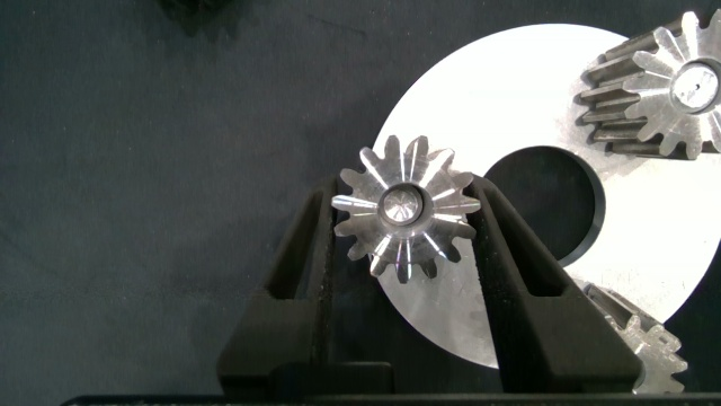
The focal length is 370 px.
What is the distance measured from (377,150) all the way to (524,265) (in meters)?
0.072

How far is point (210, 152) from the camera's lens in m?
0.156

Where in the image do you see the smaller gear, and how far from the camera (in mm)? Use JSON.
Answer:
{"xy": [408, 209], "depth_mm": 105}

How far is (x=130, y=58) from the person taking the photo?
5.98 inches

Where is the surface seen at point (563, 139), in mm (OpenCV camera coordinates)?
(73, -24, 133)

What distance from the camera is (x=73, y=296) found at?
0.175m

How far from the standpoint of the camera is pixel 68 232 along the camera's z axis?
0.554 feet

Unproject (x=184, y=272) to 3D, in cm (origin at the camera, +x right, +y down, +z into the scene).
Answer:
(-8.3, 3.2, 16.7)

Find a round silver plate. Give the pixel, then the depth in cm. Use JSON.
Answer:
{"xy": [495, 102], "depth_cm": 13.3}

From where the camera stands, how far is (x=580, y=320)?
0.071 metres

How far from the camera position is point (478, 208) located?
10.2 centimetres

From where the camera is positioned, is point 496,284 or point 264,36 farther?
point 264,36

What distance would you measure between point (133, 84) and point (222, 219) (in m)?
0.068

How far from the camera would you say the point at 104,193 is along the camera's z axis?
0.537 feet

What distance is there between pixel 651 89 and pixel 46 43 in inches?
8.93

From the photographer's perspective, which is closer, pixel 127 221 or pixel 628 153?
pixel 628 153

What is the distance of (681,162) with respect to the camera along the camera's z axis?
0.130m

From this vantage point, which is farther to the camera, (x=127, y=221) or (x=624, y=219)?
(x=127, y=221)

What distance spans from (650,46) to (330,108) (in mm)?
108
